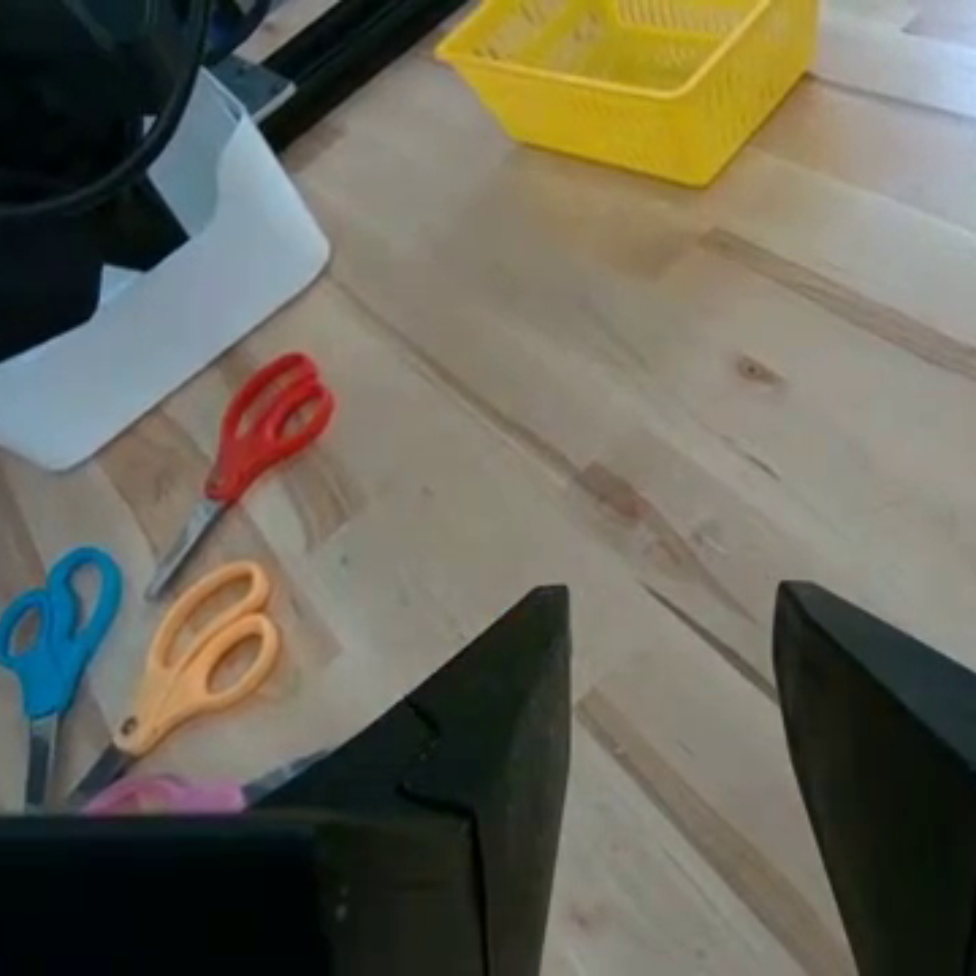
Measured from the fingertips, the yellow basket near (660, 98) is 282 mm away.
